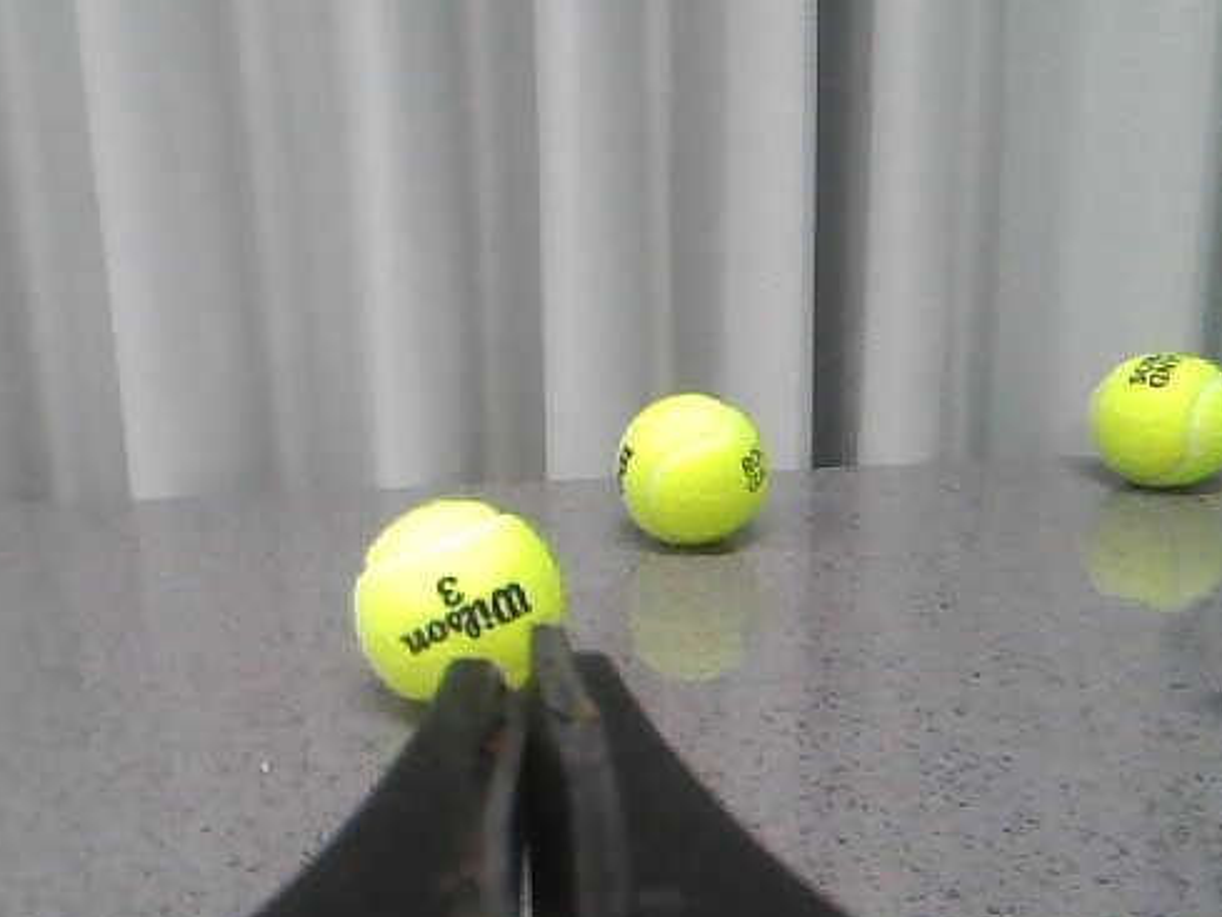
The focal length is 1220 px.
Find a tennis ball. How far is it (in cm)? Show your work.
Position in the image: (458, 598)
Opposite edges: (352, 613), (562, 582)
Size in the image = sqrt((562 - 352)^2 + (613 - 582)^2) = 212 px
True size: about 6.8 cm
Distance from the camera = focal length * true size / size in the image = 1220 * 6.8 / 212 = 39.1 cm
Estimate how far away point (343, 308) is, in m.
0.667
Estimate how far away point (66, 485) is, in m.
0.704
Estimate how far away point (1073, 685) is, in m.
0.400
